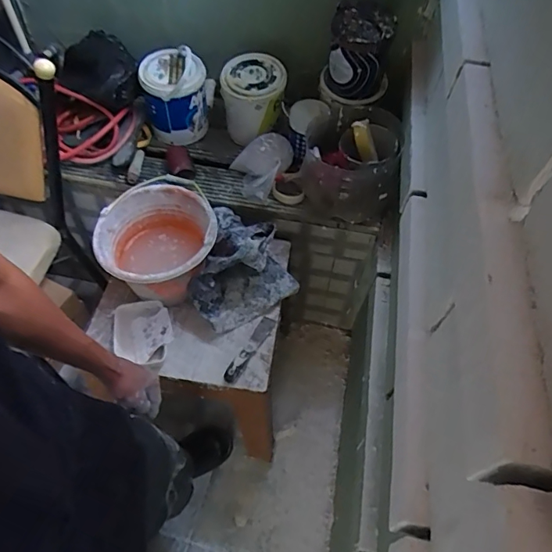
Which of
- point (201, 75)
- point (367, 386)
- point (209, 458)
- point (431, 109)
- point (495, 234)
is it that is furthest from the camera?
point (209, 458)

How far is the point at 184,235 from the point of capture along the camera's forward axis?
1195 mm

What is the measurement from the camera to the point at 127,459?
53.1cm

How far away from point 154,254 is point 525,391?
90.6cm

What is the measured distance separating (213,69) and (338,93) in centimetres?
42.8

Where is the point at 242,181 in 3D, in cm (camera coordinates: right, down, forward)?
(-9.0, -25.7, 127.6)

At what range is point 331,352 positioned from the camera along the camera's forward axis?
5.165 ft

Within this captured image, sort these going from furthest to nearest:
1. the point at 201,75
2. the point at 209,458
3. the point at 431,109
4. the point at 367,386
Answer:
the point at 209,458 → the point at 201,75 → the point at 431,109 → the point at 367,386

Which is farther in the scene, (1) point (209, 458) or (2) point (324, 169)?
(1) point (209, 458)

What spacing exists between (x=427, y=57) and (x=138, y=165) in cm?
80.6

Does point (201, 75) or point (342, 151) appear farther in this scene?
point (201, 75)

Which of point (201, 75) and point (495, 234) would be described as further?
point (201, 75)

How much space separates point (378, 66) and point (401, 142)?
0.593ft

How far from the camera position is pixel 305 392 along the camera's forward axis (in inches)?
60.38

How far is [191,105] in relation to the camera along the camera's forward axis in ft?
4.142

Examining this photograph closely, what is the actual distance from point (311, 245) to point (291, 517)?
76.0cm

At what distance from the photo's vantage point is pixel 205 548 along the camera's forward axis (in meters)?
1.267

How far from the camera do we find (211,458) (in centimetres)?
136.0

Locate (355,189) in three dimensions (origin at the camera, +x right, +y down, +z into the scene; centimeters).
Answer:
(18.2, -19.9, 109.6)

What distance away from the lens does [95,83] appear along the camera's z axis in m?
1.254

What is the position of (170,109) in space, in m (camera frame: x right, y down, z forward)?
(-0.288, -0.454, 1.272)

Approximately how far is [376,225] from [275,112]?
402 mm

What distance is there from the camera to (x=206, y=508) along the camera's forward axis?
131.8cm
